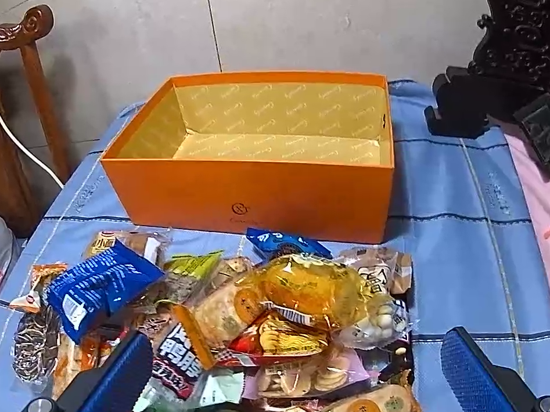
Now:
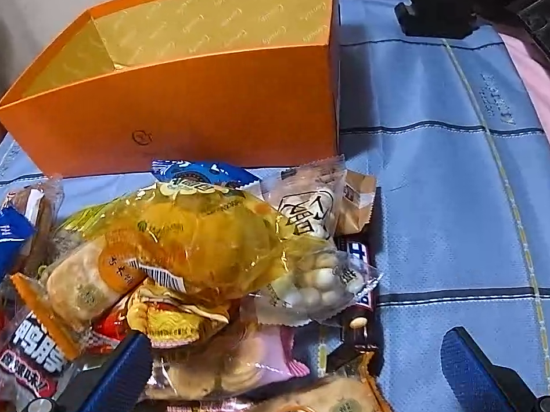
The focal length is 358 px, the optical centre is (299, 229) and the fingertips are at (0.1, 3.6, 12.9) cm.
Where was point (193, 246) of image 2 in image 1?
[321, 297]
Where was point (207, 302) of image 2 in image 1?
[317, 331]
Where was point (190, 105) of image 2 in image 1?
[285, 193]
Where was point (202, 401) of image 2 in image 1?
[301, 398]
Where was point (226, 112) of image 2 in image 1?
[311, 202]
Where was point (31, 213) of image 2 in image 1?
[150, 257]
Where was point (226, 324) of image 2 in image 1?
[325, 346]
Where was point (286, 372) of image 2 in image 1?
[364, 375]
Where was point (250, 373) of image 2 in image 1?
[341, 377]
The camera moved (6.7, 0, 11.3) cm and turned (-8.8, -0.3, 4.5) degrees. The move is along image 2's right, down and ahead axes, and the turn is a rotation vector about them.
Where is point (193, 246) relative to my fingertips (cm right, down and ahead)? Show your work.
Match in image 1: (321, 297)
Lens distortion: small
Corrected for the turn = (321, 297) rotated by (8.8, 0.3, -4.5) degrees = (326, 239)
Parallax in x = 326 − 193 = 133 px
Pixels from centre = 326 − 299 = 27 px
Depth = (focal length × move right − pixels from centre × move ahead) ÷ parallax = (358 × 6.7 − 27 × 11.3) ÷ 133 = (2398.6 − 305.1) ÷ 133 = 2093.5 ÷ 133 = 15.7 cm
Right of the camera = (x − centre x) × depth ÷ focal length = (193 − 299) × 15.7 ÷ 358 = -4.6 cm
Down from the camera = (y − centre y) × depth ÷ focal length = (246 − 229) × 15.7 ÷ 358 = 0.7 cm
Offset = (right, down, depth) − fingertips = (-4.6, 0.7, 15.7) − (0.1, 3.6, 12.9) = (-4.7, -2.9, 2.8) cm
Between the fingers? no
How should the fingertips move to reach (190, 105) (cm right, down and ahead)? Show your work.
Match in image 1: (285, 193)
Lens distortion: too large to triangulate
Depth by eye ≈ 24.9 cm
Right of the camera ≈ -8.2 cm
Down from the camera ≈ -9.3 cm
Offset = (right, down, depth) − fingertips = (-8.2, -9.3, 24.9) − (0.1, 3.6, 12.9) = (-8.3, -12.9, 12.0) cm
Between the fingers? no
